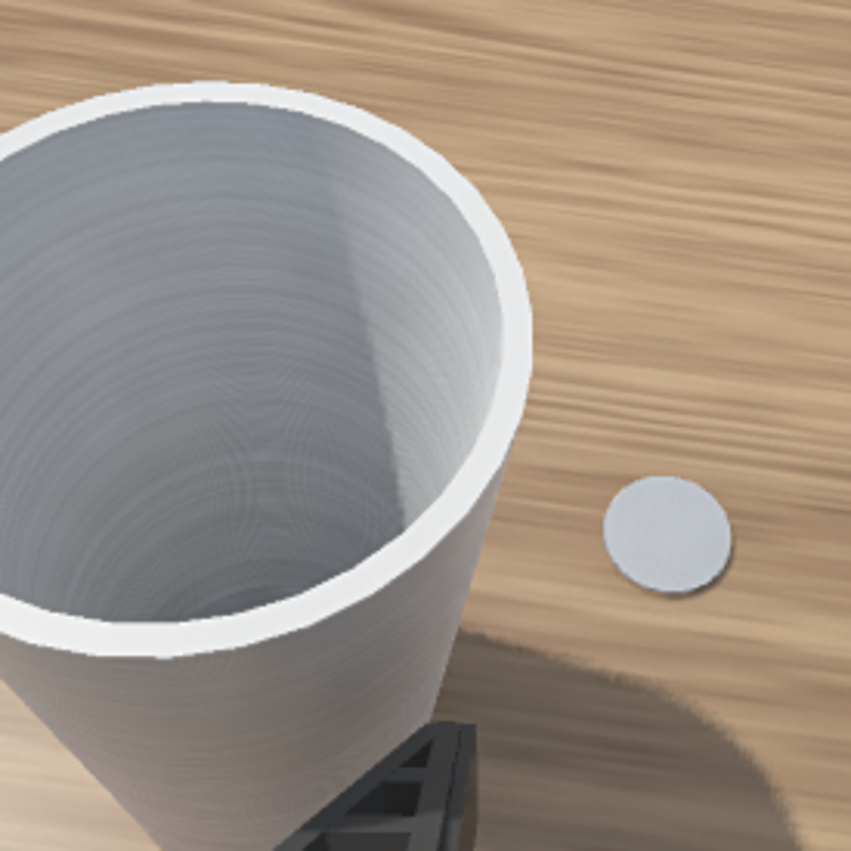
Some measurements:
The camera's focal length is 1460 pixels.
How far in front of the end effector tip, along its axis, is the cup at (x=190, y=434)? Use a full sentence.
The forward offset of the cup at (x=190, y=434) from the gripper's fingertips along the tool axis is 4.5 centimetres.

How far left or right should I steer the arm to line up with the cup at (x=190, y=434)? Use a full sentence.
The sideways correction needed to align the end effector with the cup at (x=190, y=434) is 6.7 centimetres to the left.

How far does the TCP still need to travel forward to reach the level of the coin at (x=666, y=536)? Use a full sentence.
The axial distance from the jaws to the coin at (x=666, y=536) is 8.7 centimetres.

